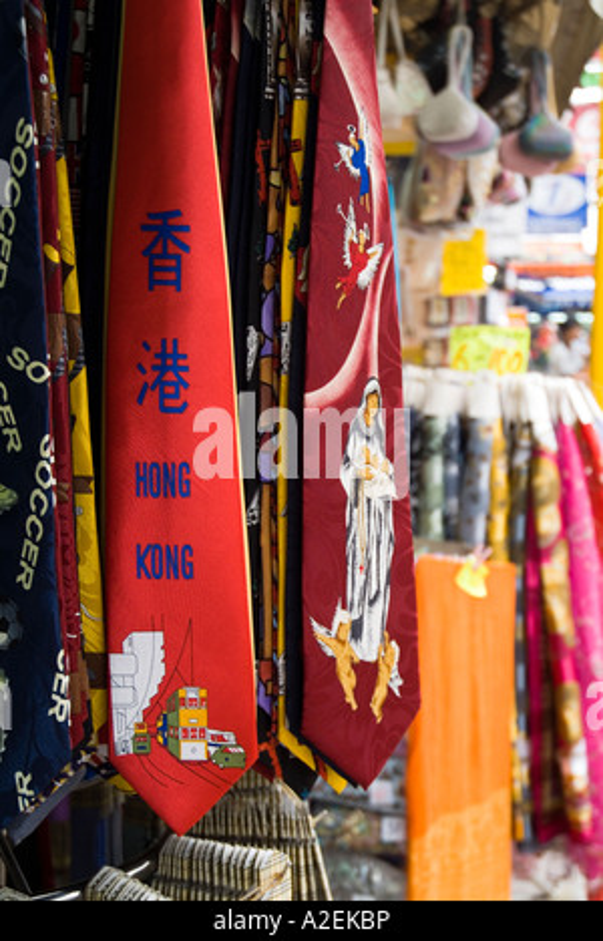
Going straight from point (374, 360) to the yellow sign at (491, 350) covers 1.62 m.
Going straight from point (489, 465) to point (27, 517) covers 1.58 m.
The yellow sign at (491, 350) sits 3.65 m from the camera.
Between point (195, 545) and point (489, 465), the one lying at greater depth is point (489, 465).
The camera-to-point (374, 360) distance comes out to 2.09 m.
